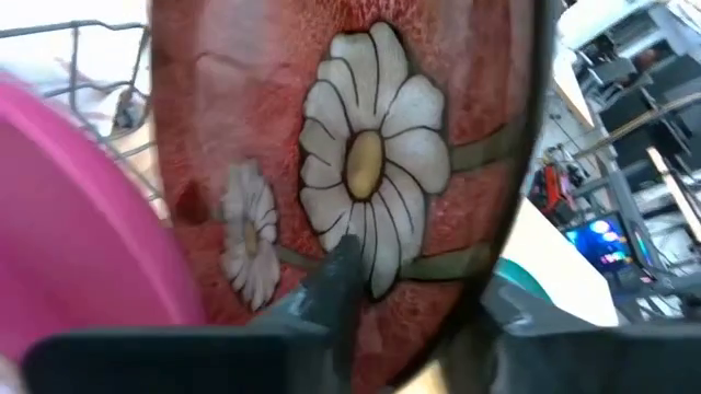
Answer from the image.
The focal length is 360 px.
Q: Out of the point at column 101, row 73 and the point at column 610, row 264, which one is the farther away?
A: point at column 610, row 264
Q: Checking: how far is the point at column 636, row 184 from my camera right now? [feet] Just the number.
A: 9.8
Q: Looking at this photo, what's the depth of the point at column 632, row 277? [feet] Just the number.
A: 7.8
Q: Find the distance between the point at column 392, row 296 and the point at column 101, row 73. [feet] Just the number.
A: 1.2
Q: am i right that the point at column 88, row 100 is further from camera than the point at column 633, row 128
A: No
